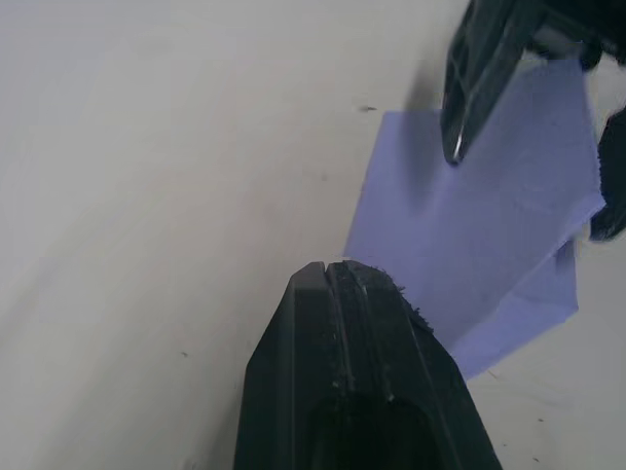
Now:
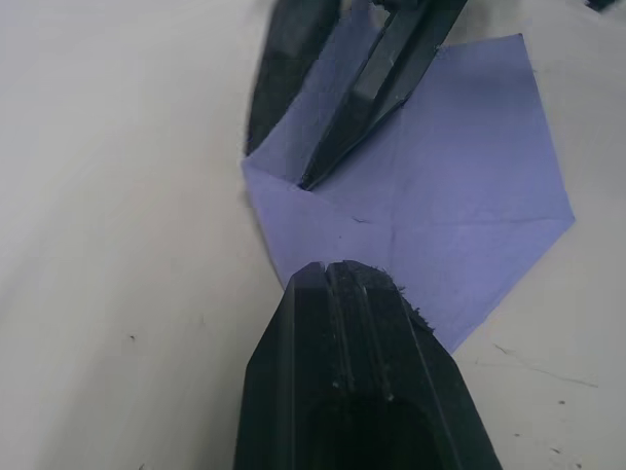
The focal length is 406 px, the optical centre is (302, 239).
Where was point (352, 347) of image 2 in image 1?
on the gripper
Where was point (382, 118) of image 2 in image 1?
moved
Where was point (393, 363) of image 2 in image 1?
on the gripper
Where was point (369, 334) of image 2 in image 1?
on the gripper
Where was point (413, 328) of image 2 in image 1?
on the gripper
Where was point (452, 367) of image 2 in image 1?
on the gripper
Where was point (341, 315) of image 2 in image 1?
on the gripper
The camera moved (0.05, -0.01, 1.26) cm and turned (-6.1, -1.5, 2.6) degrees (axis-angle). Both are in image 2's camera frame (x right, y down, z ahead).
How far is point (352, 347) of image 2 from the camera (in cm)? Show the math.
In image 1: it moves with the camera, so can't triangulate
Depth by eye ≈ 6.1 cm
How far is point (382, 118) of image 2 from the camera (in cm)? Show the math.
In image 1: it moved, so can't triangulate
Depth by eye ≈ 11.1 cm
